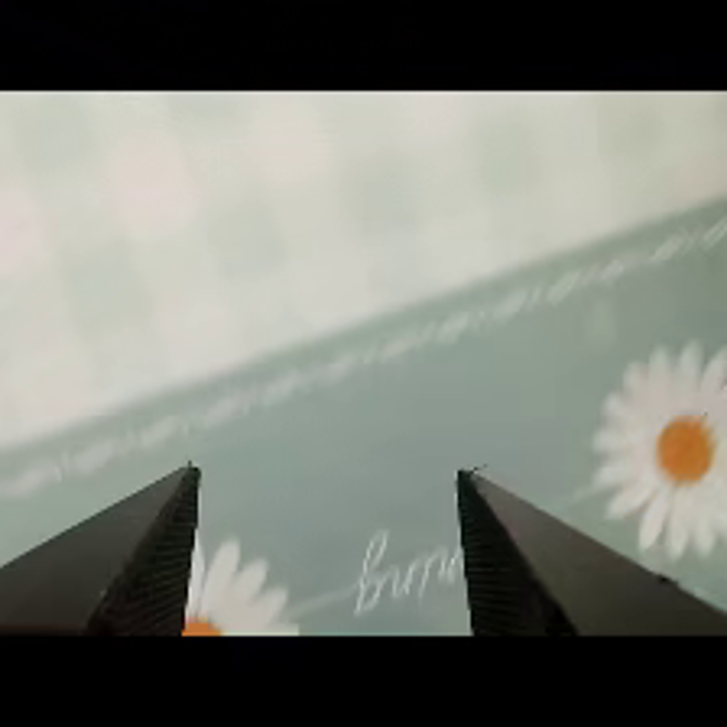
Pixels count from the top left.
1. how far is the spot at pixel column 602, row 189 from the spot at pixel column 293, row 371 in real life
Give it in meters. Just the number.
0.208
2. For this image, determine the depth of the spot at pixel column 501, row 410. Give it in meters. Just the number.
0.446
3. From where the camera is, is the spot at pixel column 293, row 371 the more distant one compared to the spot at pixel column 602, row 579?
yes
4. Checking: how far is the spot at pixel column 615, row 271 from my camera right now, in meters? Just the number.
0.457
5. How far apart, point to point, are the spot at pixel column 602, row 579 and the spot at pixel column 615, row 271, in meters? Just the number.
0.405
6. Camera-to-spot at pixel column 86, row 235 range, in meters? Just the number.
0.399
